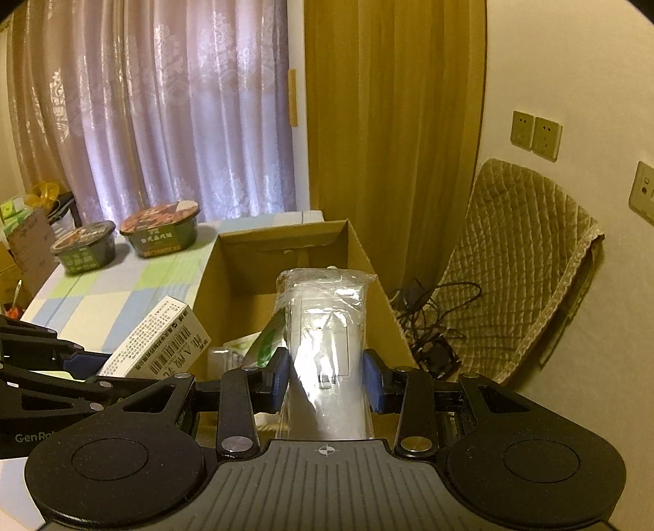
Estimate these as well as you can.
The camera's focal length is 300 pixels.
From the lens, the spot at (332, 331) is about 14 centimetres away.
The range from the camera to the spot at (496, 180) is 65 centimetres.
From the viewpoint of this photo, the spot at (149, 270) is 61 centimetres away.
